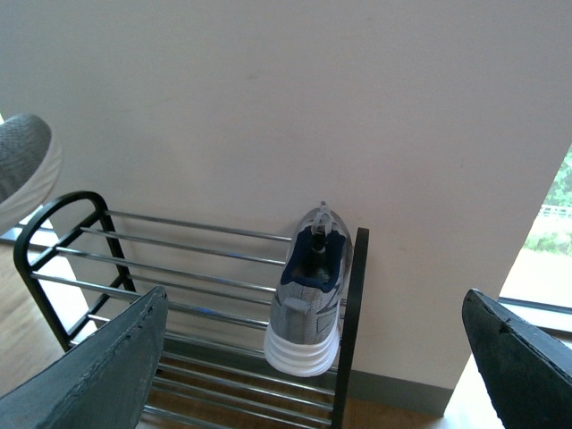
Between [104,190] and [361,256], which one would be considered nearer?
[361,256]

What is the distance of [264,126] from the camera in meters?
0.545

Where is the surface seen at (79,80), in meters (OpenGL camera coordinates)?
(-0.338, 0.225, -0.575)

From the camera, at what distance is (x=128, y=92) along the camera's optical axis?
0.566 m

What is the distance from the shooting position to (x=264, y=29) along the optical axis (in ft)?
1.534

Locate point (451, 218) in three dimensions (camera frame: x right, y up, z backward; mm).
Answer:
(262, 0, -561)

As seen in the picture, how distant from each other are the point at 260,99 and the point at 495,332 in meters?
0.491

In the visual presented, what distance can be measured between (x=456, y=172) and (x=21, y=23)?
2.280ft

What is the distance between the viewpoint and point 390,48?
45.0cm

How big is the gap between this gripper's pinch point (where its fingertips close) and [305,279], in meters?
0.290

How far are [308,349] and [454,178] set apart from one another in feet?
1.090

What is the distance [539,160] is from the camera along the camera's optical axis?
0.487 m

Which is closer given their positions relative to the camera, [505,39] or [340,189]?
[505,39]

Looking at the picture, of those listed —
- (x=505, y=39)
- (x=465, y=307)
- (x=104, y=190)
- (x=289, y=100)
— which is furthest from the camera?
(x=104, y=190)

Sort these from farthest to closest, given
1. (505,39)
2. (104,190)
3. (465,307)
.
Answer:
(104,190)
(505,39)
(465,307)

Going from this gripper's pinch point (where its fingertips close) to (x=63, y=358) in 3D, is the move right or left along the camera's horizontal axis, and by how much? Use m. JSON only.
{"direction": "left", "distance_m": 0.052}

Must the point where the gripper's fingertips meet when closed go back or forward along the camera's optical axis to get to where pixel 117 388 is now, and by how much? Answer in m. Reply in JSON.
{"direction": "back", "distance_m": 0.026}

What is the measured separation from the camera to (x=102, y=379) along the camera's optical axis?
70 mm

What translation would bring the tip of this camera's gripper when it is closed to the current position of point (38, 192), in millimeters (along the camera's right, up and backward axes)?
(-265, 49, -265)

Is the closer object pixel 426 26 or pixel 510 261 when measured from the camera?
pixel 426 26

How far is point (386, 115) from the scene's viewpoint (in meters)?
0.497

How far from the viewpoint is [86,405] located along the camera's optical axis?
0.065m

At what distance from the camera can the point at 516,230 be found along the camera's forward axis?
0.550 meters

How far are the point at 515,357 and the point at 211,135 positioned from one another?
0.550 metres

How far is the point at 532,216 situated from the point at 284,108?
1.335ft

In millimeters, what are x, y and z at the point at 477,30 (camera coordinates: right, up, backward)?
(228, 224, -420)

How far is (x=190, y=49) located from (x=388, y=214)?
1.282ft
